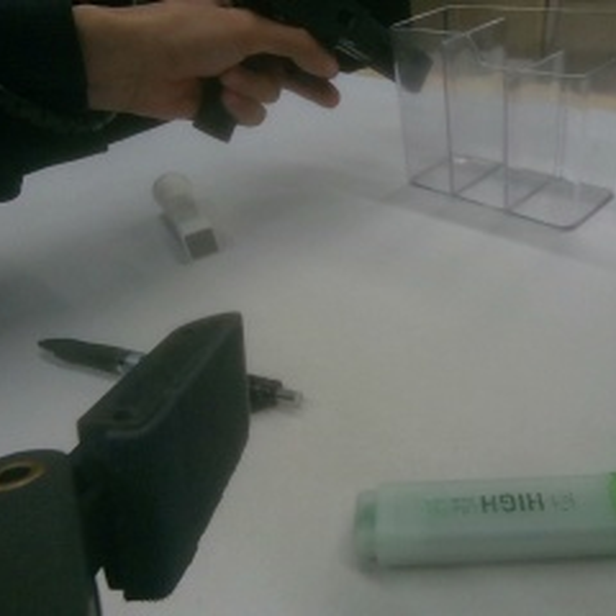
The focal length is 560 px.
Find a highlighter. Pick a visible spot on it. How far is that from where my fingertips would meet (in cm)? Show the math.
Where the fingertips would meet: pixel (433, 340), depth ≈ 11.2 cm
Highlighter: pixel (476, 519), depth ≈ 16.6 cm
Ahead = object depth - fingertip depth = 16.6 - 11.2 = 5.4 cm
Right of the fingertips ≈ 1.7 cm
Down from the fingertips ≈ 5.7 cm
Distance = √(ahead² + right² + down²) = √(5.4² + 1.7² + 5.7²) = 8.0 cm
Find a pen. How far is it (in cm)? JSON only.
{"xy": [103, 358], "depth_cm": 26.3}
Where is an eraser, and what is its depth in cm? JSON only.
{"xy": [173, 188], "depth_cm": 37.3}
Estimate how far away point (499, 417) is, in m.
0.217
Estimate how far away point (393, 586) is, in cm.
16.9
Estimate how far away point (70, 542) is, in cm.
4.9
